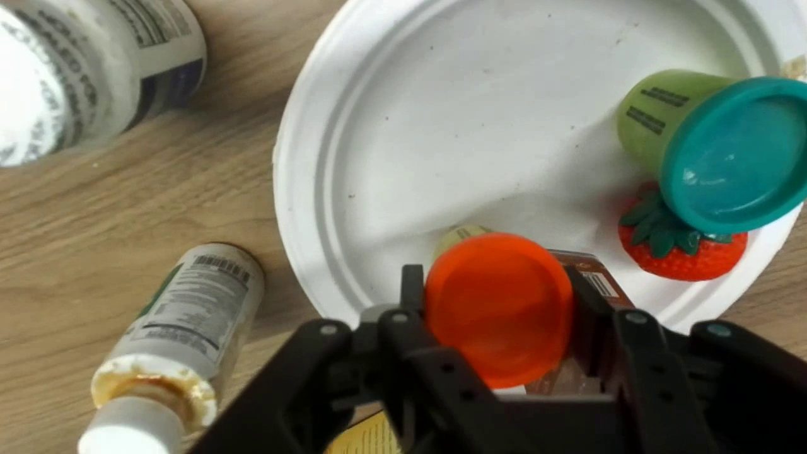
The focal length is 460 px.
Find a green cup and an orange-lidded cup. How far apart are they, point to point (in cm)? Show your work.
Green cup: at (712, 155), depth ≈ 14.7 cm
Orange-lidded cup: at (498, 321), depth ≈ 15.1 cm
Gap across the image ≈ 8.6 cm
Depth gap = 15.1 − 14.7 = 0.4 cm
Total distance = √(gap across the image² + depth gap²) = √(8.6² + 0.4²) = 8.6 cm
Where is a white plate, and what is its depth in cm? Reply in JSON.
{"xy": [441, 145], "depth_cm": 19.5}
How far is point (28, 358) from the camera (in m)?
0.244
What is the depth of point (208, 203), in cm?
20.5
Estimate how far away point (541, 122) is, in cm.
19.1
